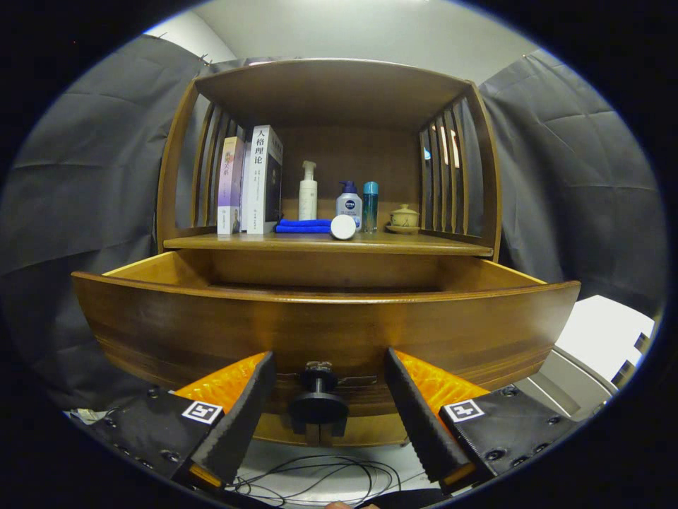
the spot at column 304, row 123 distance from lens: 57.6cm
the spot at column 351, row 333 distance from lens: 13.7cm
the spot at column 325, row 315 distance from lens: 13.3cm
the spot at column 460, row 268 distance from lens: 36.3cm
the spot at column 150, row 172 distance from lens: 64.5cm
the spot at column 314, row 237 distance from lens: 37.5cm
